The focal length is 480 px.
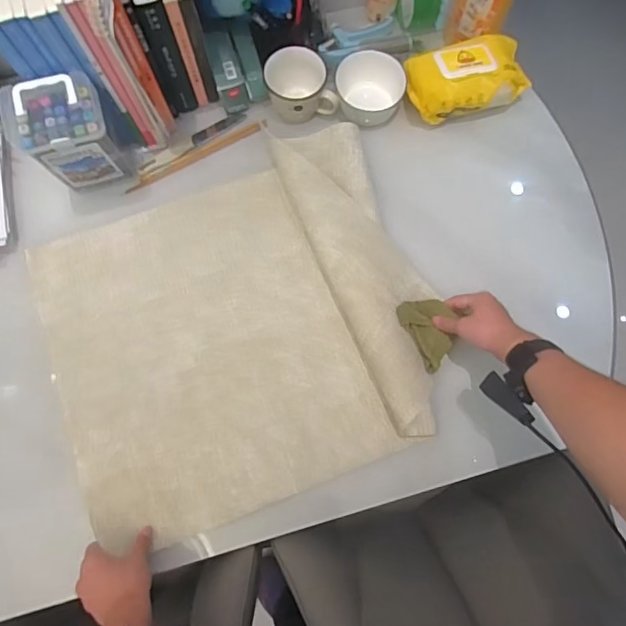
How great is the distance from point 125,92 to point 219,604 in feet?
2.33

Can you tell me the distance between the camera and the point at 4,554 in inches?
26.23

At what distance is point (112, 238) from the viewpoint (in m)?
0.78

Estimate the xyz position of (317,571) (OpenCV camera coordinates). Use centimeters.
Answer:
(0.7, 34.7, 64.2)

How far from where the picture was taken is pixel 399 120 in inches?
32.98

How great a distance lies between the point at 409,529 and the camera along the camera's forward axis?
2.646ft

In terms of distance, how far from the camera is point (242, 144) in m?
0.81

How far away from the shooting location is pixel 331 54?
80.6cm

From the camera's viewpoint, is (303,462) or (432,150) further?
(432,150)

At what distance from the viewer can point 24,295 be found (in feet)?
2.47

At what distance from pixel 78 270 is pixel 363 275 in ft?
1.47

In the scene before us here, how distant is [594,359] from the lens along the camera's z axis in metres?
0.73

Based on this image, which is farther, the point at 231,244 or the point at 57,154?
the point at 231,244

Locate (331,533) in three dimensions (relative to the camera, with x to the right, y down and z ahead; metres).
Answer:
(0.029, 0.339, 0.733)

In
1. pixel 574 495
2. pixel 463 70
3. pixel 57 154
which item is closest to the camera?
pixel 574 495

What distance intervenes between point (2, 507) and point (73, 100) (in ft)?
1.86

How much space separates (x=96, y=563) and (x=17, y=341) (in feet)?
1.15

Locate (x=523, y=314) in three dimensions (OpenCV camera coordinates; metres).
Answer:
(0.349, 0.003, 0.783)

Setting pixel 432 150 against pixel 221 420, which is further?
pixel 432 150

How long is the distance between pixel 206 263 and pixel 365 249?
0.833 feet

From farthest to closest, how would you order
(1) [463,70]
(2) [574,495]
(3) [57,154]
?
1. (1) [463,70]
2. (3) [57,154]
3. (2) [574,495]

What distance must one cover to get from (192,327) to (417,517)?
51.9 cm

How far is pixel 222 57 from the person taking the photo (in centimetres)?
78.5
